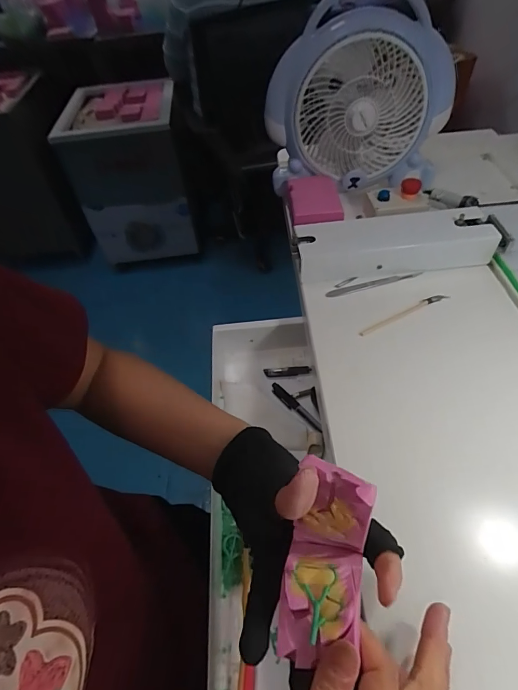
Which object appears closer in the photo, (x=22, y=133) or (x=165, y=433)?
(x=165, y=433)

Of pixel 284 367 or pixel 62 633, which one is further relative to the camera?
pixel 284 367

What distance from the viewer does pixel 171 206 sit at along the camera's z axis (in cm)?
148.6

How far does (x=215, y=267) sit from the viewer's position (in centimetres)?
167.9

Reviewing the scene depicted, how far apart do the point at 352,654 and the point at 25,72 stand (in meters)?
2.234

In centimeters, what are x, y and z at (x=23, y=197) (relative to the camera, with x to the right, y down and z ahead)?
(-95.4, -59.9, 153.4)

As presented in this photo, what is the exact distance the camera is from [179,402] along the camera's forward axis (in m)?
0.336

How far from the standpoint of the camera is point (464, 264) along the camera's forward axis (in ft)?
1.649

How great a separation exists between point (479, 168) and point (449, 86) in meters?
0.255

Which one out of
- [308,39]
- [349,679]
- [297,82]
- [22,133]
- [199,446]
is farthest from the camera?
[22,133]

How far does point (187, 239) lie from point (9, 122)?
0.715 meters

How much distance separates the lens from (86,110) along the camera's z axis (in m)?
1.542

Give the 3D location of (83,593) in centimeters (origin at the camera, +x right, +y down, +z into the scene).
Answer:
(-10.3, 14.7, 22.3)

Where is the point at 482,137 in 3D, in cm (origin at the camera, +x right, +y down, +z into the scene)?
(44.9, -41.8, 76.1)

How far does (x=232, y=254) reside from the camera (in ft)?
5.535

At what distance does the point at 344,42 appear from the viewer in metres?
0.505

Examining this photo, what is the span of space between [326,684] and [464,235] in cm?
48.5

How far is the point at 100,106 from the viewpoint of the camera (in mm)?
1588

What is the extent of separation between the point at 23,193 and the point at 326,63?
146.3 cm

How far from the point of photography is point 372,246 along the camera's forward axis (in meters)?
0.492

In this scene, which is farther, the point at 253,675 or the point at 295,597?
the point at 253,675

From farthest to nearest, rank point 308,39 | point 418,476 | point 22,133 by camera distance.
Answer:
point 22,133, point 418,476, point 308,39

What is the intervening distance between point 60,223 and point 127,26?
2.923 feet
